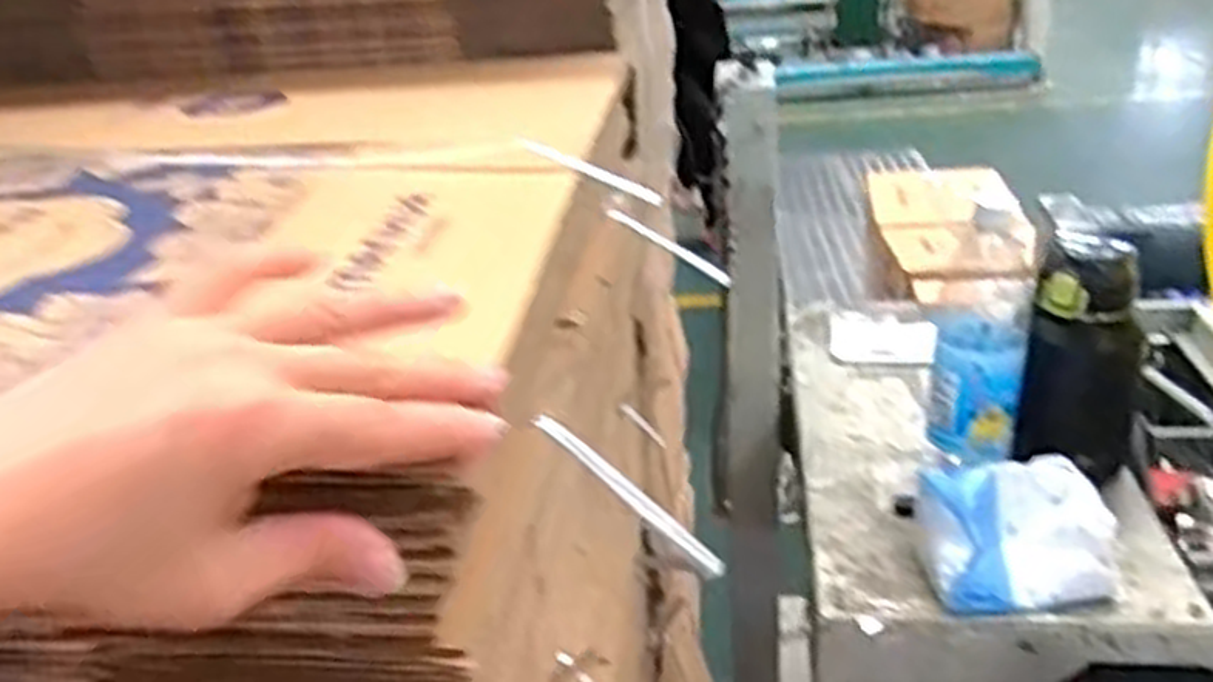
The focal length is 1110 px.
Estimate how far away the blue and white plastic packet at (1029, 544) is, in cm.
76.4
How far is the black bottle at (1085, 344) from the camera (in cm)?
85.6
